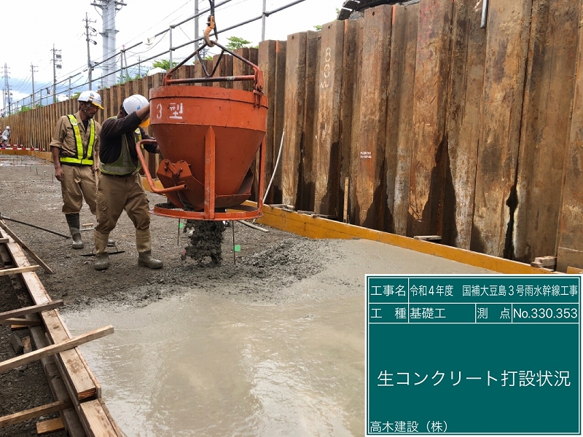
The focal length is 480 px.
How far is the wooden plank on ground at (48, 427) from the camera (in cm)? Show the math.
Opposite edges: (36, 429), (63, 423)
True span: about 14.0 cm
Apparent span = sqrt((63 - 36)^2 + (429 - 423)^2) = 28 px
Depth = focal length * true span / apparent span = 480 * 14.0 / 28 = 240.0 cm
